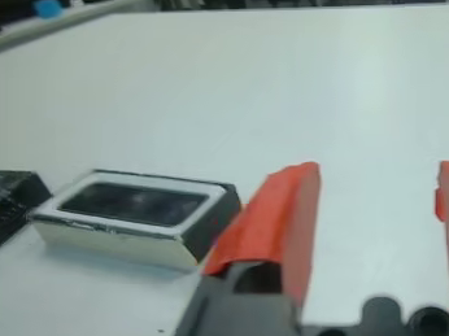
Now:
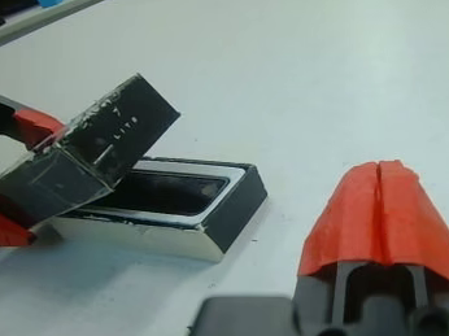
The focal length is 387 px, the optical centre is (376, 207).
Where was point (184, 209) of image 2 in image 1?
[164, 221]
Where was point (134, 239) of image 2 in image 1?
[112, 247]
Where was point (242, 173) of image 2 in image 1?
[221, 191]
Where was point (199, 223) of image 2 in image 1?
[177, 234]
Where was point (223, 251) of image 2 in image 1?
[198, 261]
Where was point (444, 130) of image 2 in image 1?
[414, 160]
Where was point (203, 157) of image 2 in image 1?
[186, 173]
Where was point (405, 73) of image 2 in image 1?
[384, 105]
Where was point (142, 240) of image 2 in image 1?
[120, 249]
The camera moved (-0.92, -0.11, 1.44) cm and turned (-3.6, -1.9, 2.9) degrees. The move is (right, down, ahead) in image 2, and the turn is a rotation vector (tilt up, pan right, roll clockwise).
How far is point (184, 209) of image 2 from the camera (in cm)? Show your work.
In image 1: (164, 221)
Lens distortion: small
With the camera's turn undone = (164, 221) rotated by (3.6, 1.9, -2.9) degrees = (181, 207)
Parallax in x = 181 - 184 = -3 px, too small to triangulate
Depth by eye ≈ 17.8 cm
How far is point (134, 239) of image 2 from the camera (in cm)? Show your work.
In image 1: (112, 247)
Lens distortion: small
With the camera's turn undone = (112, 247) rotated by (3.6, 1.9, -2.9) degrees = (133, 235)
Parallax in y = 235 - 239 = -4 px, too small to triangulate
Depth by eye ≈ 18.6 cm
